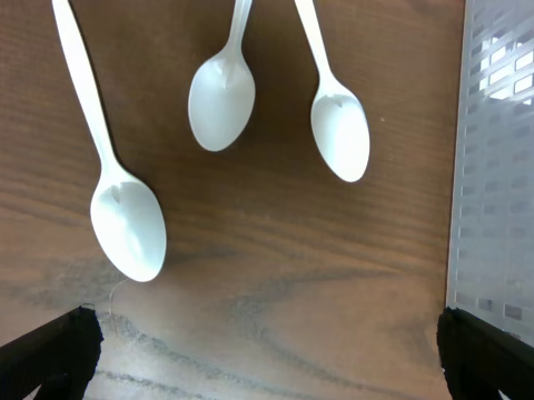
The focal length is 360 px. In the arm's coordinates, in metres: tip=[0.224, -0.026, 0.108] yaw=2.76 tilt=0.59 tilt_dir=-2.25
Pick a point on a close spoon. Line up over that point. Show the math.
Close spoon: at (125, 210)
Going straight down, the gripper lands at: (223, 278)
Gap right in the image ≈ -0.056 m
Gap up in the image ≈ 0.038 m
Image right, in the arm's axes = (cos(yaw), sin(yaw)) = (cos(2.76), sin(2.76)) = (-0.928, 0.372)
Image up, in the arm's axes = (-sin(yaw), cos(yaw)) = (-0.372, -0.928)
Move = gap right · image right + gap up · image up = -0.056 · (-0.928, 0.372) + 0.038 · (-0.372, -0.928) = (0.038, -0.056) m
New position = tip + move = (0.224, -0.026) + (0.038, -0.056) = (0.262, -0.082) m
Length of the move = √(0.038² + (-0.056)²) = 0.068 m
Lined up before the move (within 0.02 m)? 0.068 ≥ 0.02, so no
